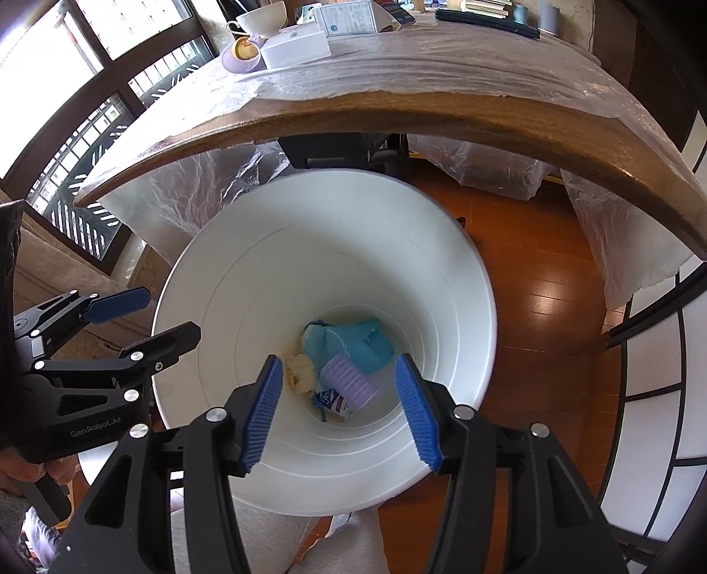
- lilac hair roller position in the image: (348, 384)
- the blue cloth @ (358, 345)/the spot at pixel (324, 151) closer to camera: the spot at pixel (324, 151)
